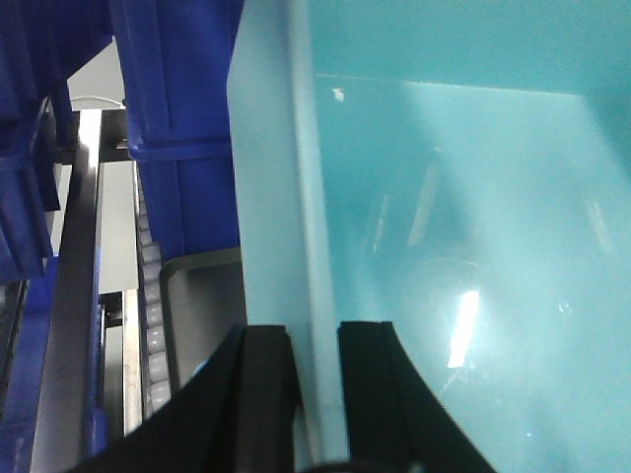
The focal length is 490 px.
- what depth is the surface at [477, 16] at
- Approximately 24.2 cm.
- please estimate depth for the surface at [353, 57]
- Approximately 24.9 cm.
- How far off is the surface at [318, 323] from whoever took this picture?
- Approximately 10.6 cm.
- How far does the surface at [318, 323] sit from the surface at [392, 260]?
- Approximately 12.8 cm.
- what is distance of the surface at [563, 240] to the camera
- Approximately 23.3 cm.
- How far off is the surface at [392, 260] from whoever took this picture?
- Approximately 22.9 cm.
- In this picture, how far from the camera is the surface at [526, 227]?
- Approximately 23.3 cm.
